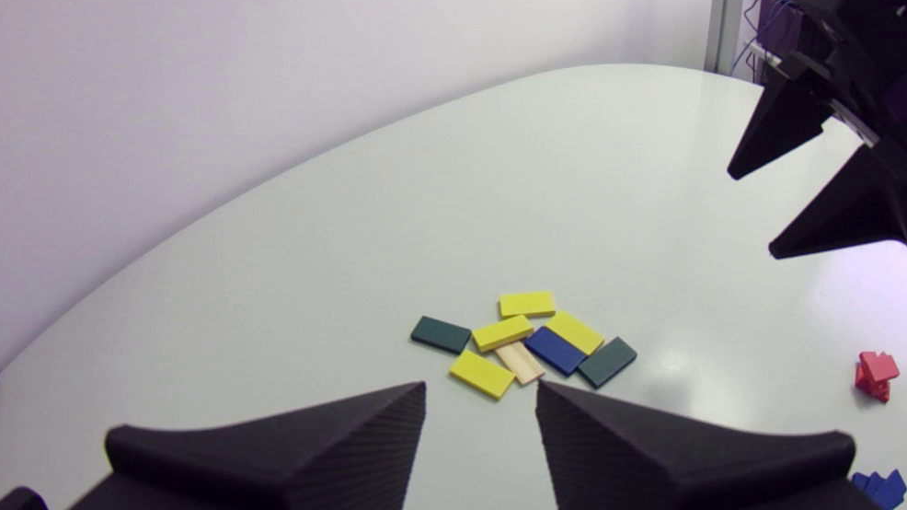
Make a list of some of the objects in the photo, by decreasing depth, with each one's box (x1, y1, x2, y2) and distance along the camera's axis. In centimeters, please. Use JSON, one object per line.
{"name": "yellow block", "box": [499, 291, 556, 318], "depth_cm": 32.2}
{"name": "dark green block", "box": [410, 316, 471, 354], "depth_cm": 30.8}
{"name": "yellow block", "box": [545, 311, 603, 355], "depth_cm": 30.6}
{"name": "yellow block", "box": [473, 316, 534, 352], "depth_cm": 30.3}
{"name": "blue block", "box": [523, 327, 586, 377], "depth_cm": 29.7}
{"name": "beige wooden block", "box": [495, 342, 545, 385], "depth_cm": 29.2}
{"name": "dark green block", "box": [578, 338, 637, 388], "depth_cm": 28.5}
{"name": "yellow block", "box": [449, 350, 515, 400], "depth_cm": 28.1}

